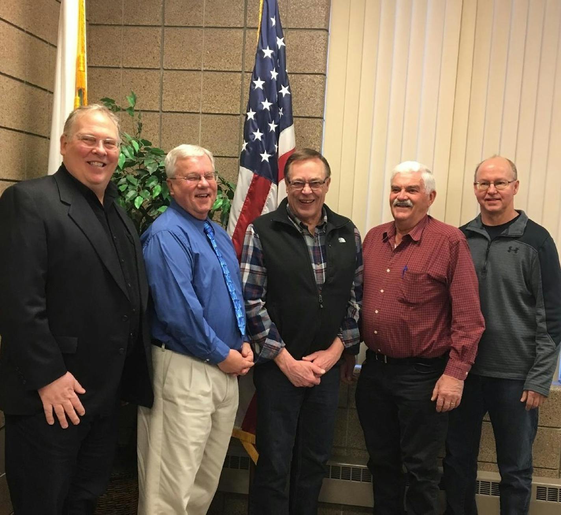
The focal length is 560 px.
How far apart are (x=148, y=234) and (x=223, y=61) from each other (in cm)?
126

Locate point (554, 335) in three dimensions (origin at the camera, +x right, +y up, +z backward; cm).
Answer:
(111, -32, -228)

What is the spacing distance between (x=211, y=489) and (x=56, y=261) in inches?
43.6

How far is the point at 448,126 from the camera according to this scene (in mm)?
2869

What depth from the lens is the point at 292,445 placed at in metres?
2.25

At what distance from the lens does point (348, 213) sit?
9.75 feet

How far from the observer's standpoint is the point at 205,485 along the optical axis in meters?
2.17

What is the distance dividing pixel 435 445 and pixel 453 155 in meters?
1.45

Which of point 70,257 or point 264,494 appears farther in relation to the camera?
point 264,494

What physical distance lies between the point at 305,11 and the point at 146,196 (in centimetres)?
128

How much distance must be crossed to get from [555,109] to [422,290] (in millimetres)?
1324

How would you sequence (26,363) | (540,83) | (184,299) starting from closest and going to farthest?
(26,363) → (184,299) → (540,83)

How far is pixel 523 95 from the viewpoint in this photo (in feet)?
9.25

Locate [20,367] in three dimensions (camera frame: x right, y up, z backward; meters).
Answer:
(-0.75, -0.32, -1.62)

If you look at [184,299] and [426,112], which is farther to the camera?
[426,112]

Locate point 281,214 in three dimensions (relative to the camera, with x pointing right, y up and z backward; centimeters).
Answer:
(0, 17, -225)

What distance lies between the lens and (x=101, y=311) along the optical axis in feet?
5.73

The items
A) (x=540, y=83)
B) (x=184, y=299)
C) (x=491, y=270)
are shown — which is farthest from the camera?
(x=540, y=83)

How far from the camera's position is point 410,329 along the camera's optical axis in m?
2.21

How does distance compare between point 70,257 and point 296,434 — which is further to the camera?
point 296,434

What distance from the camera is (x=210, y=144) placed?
9.56ft

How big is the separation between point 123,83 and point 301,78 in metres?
0.93

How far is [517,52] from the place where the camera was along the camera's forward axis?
2.80 metres
